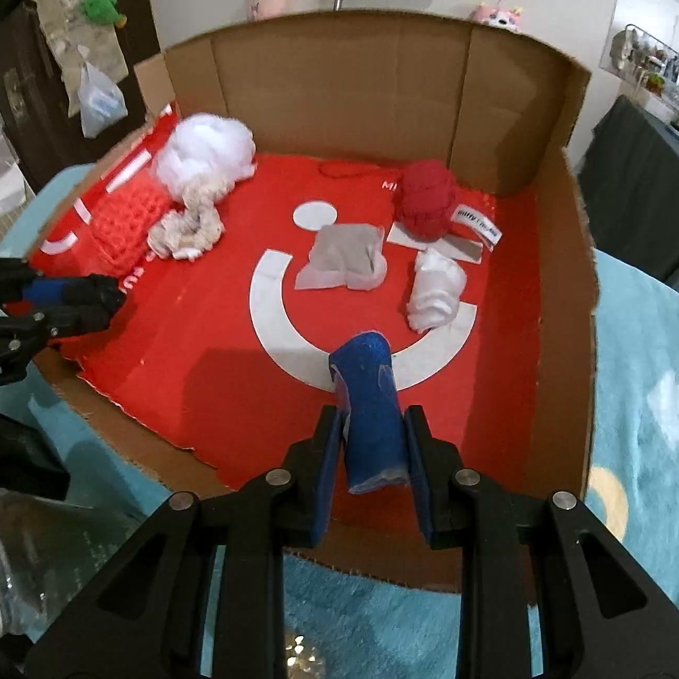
**How much distance separates the camera from the blue roll at (362,364) (centimetres)?**
~12.9 cm

**What does the blue roll at (362,364) measure across (centimetres)?**
~2.0 cm

